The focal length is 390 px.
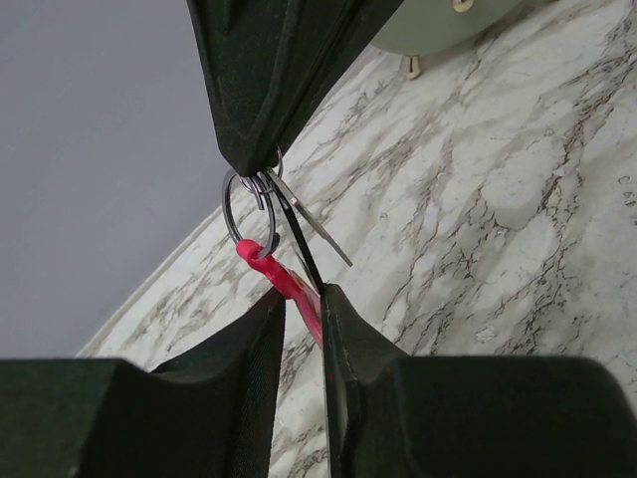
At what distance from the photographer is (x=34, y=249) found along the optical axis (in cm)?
51.6

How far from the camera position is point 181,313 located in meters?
0.45

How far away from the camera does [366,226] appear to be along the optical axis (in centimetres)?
34.1

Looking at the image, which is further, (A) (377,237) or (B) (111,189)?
(B) (111,189)

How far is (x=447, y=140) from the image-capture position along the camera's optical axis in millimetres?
347

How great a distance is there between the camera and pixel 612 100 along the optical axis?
26.4 centimetres

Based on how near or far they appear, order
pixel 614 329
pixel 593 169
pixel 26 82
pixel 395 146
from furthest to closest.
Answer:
pixel 26 82, pixel 395 146, pixel 593 169, pixel 614 329

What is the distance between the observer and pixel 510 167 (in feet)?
0.93

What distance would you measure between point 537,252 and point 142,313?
47.4 centimetres

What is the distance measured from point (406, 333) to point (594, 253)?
11.4cm

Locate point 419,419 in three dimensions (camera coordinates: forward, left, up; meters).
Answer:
(0.030, -0.008, -0.014)

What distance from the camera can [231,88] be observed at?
0.331ft

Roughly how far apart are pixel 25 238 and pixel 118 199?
12.4 centimetres

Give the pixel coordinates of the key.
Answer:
[316, 221]

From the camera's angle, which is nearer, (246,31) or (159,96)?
(246,31)

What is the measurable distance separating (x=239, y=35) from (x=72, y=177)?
51.6 cm

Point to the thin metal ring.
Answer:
(226, 213)

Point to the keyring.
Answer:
[297, 291]

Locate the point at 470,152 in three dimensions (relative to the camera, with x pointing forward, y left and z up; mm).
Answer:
(318, -121, 75)

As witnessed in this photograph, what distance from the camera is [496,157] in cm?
29.7
